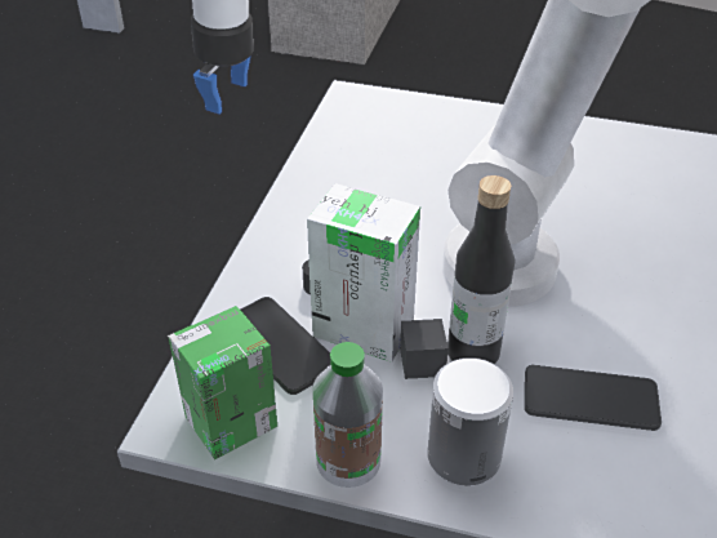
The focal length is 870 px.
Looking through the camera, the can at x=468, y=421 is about 77.9 centimetres away.
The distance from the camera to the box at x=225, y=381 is 81.2 centimetres.
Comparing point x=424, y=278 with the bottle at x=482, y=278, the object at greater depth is point x=424, y=278.
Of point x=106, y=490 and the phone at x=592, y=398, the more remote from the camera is point x=106, y=490.
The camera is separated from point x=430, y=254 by 110.6 centimetres.
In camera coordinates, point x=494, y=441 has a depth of 80.8 centimetres.
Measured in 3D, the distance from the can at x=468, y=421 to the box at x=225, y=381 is 22.8 centimetres.
